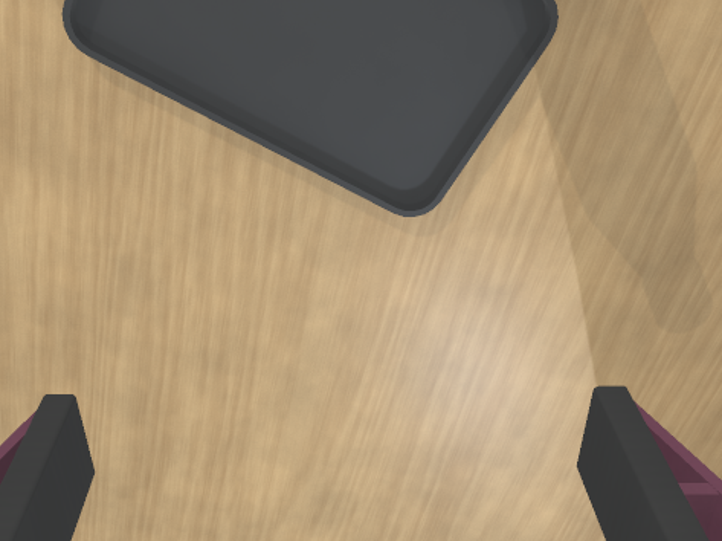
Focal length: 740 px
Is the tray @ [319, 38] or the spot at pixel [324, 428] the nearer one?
the tray @ [319, 38]

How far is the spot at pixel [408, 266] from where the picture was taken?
44.8 cm

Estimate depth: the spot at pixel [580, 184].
42.6 cm

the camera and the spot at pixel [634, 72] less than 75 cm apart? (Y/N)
Y

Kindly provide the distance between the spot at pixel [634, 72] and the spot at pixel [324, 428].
29.1 cm

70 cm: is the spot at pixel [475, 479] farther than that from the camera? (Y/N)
N

